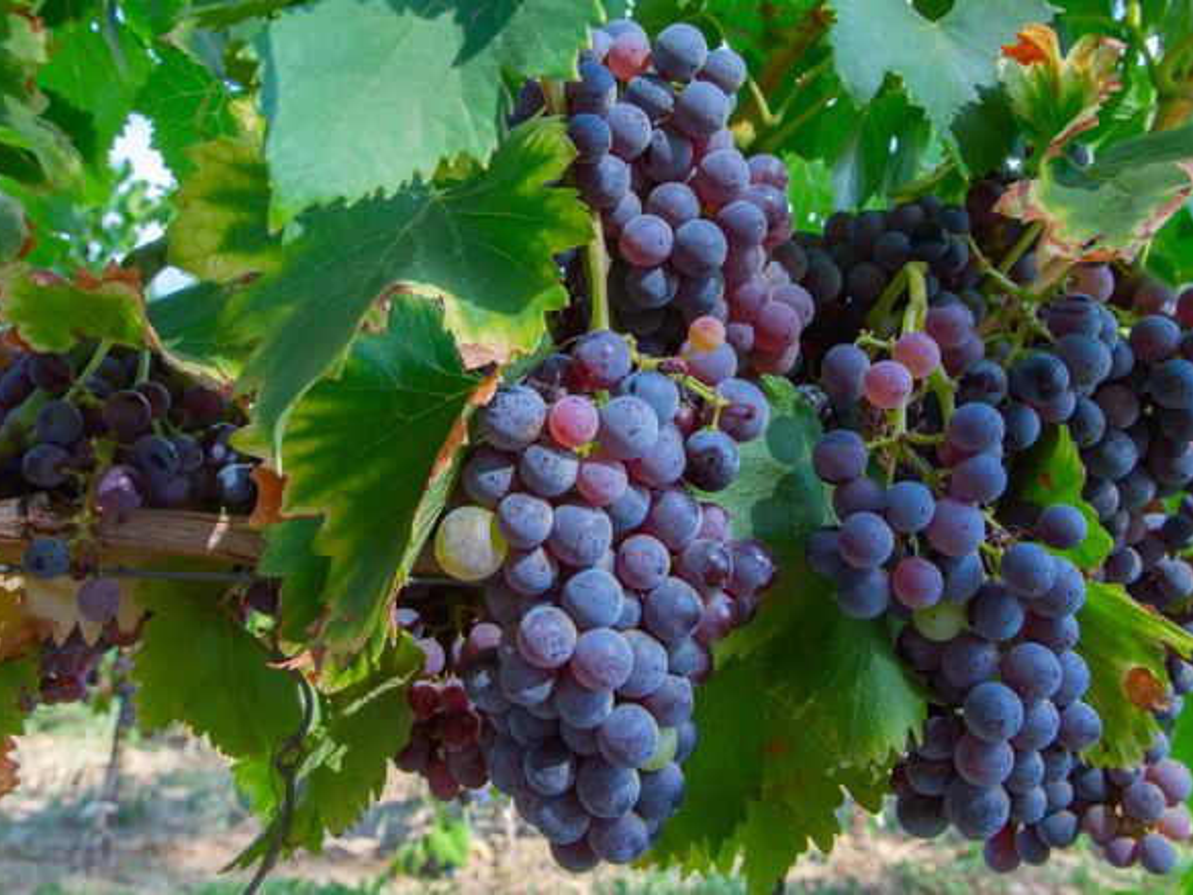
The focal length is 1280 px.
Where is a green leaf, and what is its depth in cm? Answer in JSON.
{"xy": [417, 252], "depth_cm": 34.1}
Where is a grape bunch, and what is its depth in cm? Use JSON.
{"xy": [603, 585], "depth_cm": 33.6}
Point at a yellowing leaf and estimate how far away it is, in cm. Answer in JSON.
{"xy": [72, 307], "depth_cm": 42.6}
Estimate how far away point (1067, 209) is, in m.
0.370
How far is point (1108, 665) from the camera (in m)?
0.399
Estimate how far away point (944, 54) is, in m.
0.408
